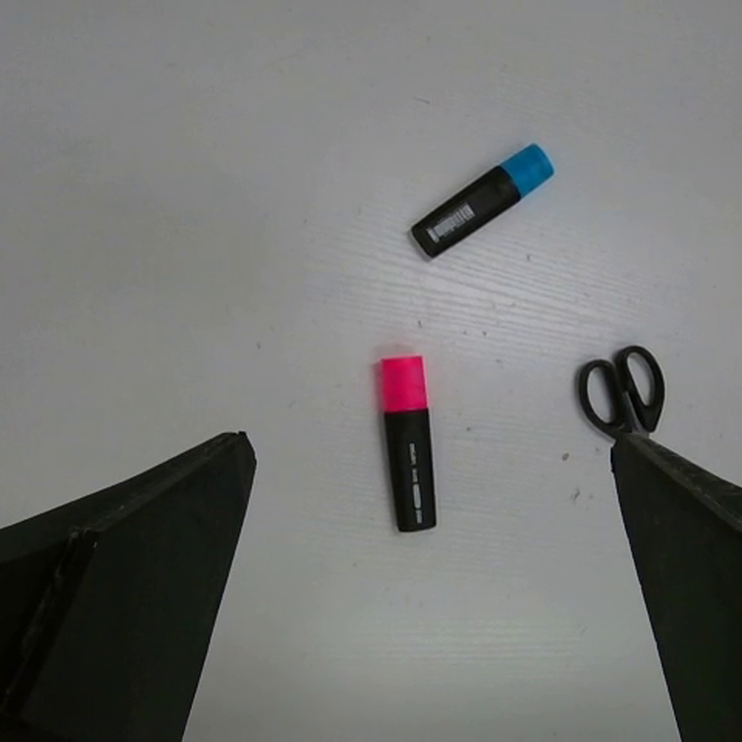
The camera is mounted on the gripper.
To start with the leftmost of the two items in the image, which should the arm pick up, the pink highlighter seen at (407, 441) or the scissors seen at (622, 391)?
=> The pink highlighter.
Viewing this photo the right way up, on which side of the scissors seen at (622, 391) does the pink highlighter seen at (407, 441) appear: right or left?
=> Left.
